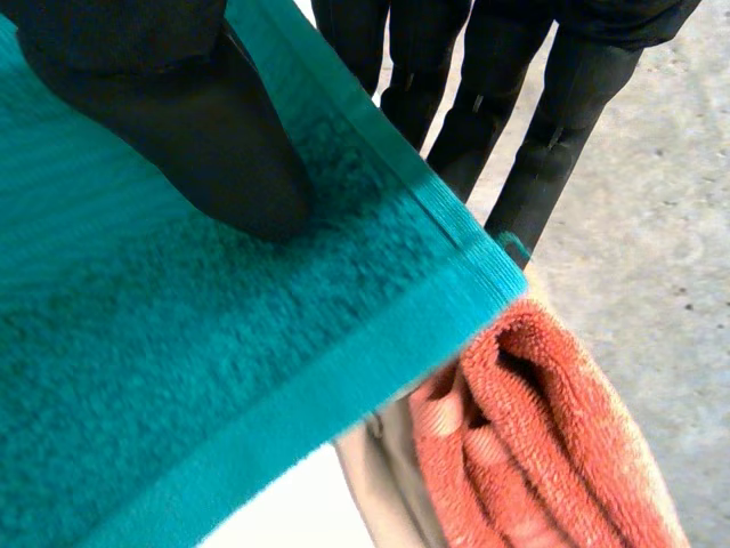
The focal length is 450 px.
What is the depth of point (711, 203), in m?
0.498
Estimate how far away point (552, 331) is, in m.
0.164
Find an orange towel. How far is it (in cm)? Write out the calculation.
Position in the image: (536, 458)
Edges: (429, 494), (626, 413)
Size in the image = √((626 - 429)² + (494 - 413)²) = 213 px
True size ≈ 8.2 cm
Distance from the camera = focal length × true size / size in the image = 450 × 8.2 / 213 = 17.3 cm
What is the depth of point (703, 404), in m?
0.573
